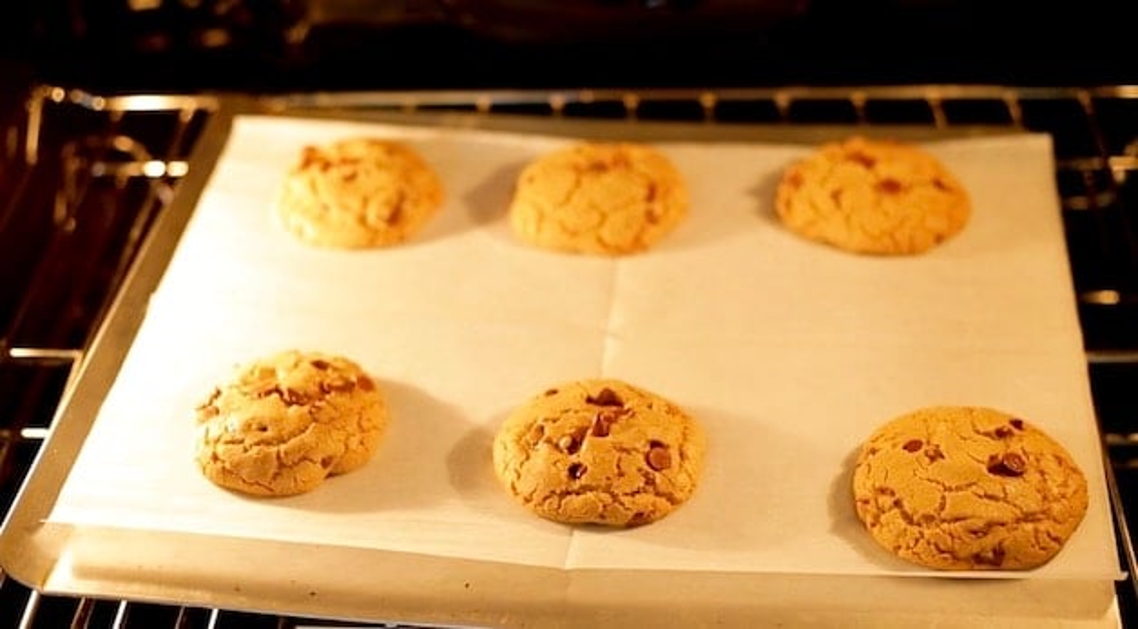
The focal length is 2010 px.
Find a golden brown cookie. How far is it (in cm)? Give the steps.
Location: (968, 490)
Opposite edges: (854, 475), (1086, 504)
Apparent span = √((1086 - 854)² + (504 - 475)²) = 234 px
Real span ≈ 8.0 cm
Depth = focal length · real span / apparent span = 2010 · 8.0 / 234 = 68.7 cm
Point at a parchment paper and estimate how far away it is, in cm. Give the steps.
Location: (588, 319)
Opposite edges: (124, 370), (1080, 341)
Apparent span = √((1080 - 124)² + (370 - 341)²) = 956 px
Real span ≈ 36.5 cm
Depth = focal length · real span / apparent span = 2010 · 36.5 / 956 = 76.7 cm
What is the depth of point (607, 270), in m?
0.800
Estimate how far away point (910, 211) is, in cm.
79.4
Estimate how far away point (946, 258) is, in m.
0.797
